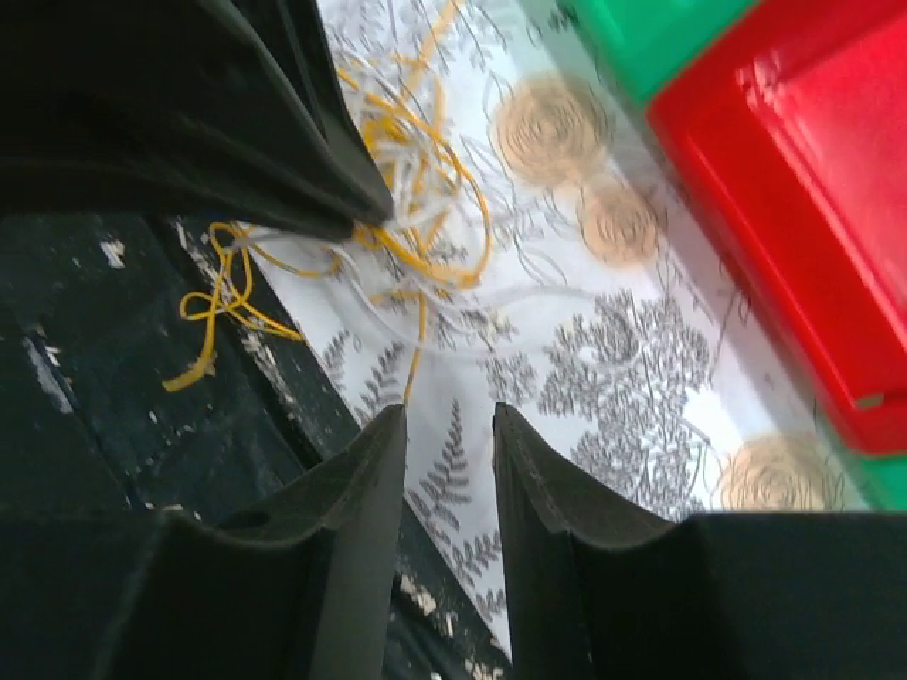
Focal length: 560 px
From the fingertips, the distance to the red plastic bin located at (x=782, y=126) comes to 11.7cm.
